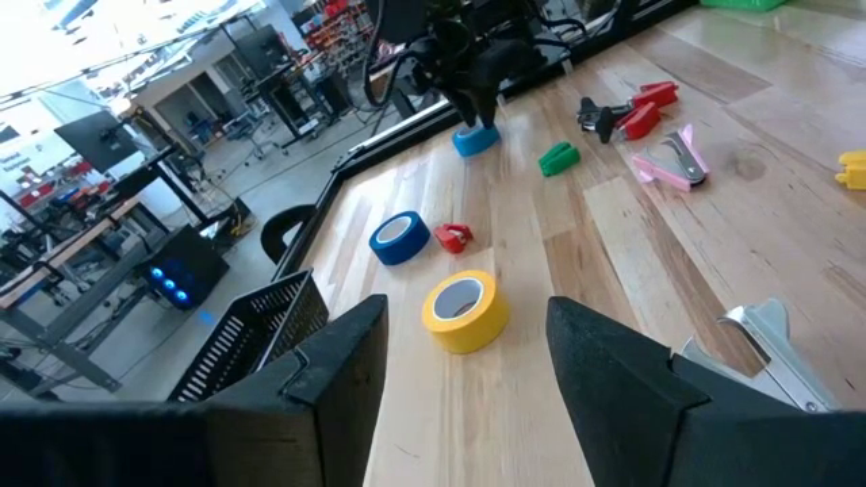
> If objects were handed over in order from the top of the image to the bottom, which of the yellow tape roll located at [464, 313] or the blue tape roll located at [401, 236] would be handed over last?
the yellow tape roll
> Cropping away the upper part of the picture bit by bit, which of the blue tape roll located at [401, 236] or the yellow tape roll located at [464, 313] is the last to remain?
the yellow tape roll
